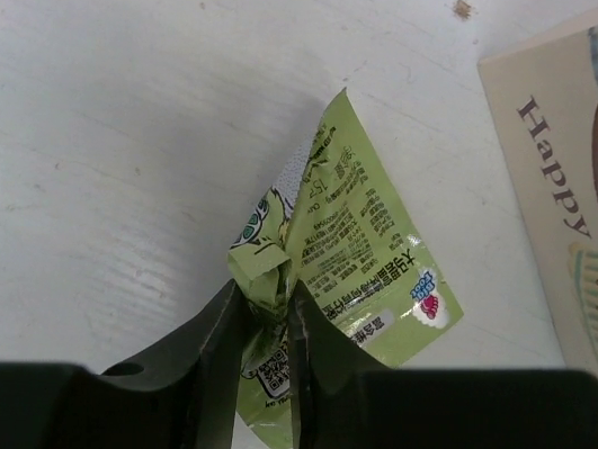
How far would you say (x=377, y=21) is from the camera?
0.146 metres

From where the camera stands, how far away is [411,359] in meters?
0.171

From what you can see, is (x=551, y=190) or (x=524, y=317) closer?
(x=551, y=190)

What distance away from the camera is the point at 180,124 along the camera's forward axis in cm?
14.2

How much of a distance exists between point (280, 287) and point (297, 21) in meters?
0.084

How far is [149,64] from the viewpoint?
13.8cm

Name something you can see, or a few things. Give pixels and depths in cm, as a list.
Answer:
- paper bag (589, 156): 12.3 cm
- green packet (364, 248): 15.5 cm
- table (95, 134): 13.9 cm

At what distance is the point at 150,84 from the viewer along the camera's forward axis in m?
0.139

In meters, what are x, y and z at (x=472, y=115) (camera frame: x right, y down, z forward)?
(0.061, -0.038, 0.157)

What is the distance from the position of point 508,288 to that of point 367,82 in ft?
0.314

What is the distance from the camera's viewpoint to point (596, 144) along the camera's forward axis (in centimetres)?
11.9

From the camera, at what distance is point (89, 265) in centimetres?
14.6

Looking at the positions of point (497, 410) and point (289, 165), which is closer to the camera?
point (497, 410)

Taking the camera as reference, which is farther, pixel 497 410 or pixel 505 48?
pixel 505 48

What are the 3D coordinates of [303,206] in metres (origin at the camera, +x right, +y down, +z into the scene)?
(0.001, -0.006, 0.143)

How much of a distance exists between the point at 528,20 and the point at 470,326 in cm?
11.2

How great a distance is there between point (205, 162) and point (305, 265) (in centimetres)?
4.8

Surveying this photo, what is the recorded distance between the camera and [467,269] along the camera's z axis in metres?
0.168
